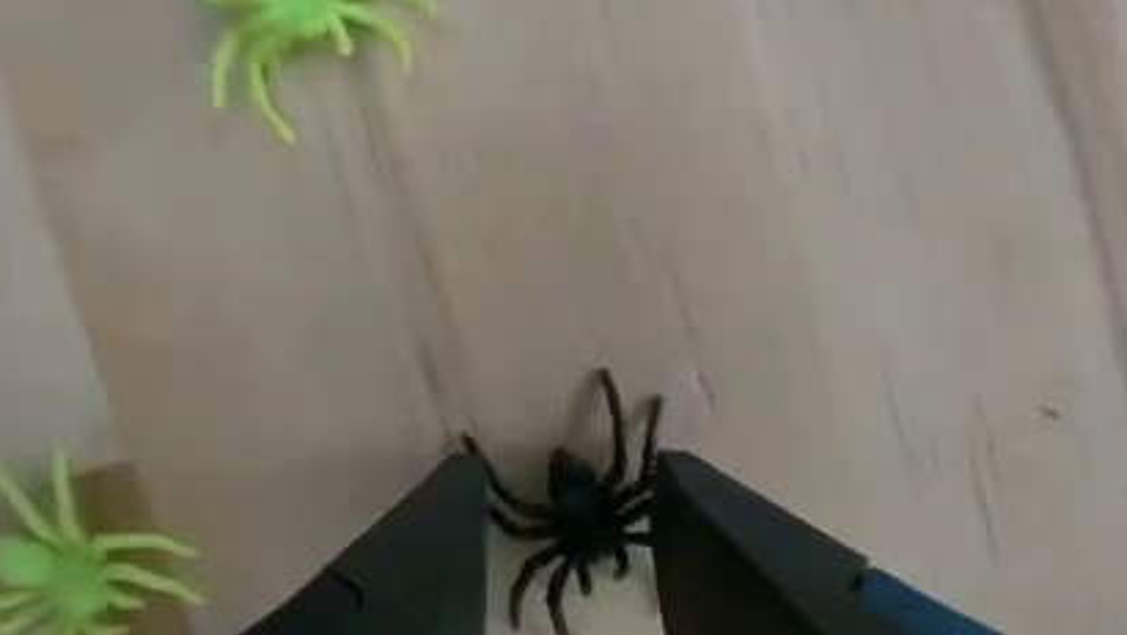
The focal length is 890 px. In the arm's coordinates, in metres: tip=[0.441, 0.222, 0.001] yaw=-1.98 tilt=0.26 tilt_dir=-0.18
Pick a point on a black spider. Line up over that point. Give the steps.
Black spider: at (570, 512)
Where the gripper would land: (586, 481)
Offset right in the picture ≈ -0.002 m
Offset up in the picture ≈ -0.004 m
Picture right, in the arm's axes = (cos(yaw), sin(yaw)) = (cos(-1.98), sin(-1.98)) = (-0.398, -0.917)
Picture up, in the arm's axes = (-sin(yaw), cos(yaw)) = (0.917, -0.398)
Move = offset right · picture right + offset up · picture up = -0.002 · (-0.398, -0.917) + (-0.004) · (0.917, -0.398) = (-0.003, 0.003) m
Target = tip + move = (0.441, 0.222) + (-0.003, 0.003) = (0.438, 0.225) m
Length of the move = √((-0.003)² + 0.003²) = 0.004 m
Lined up before the move (within 0.02 m)? 0.004 < 0.02, so yes
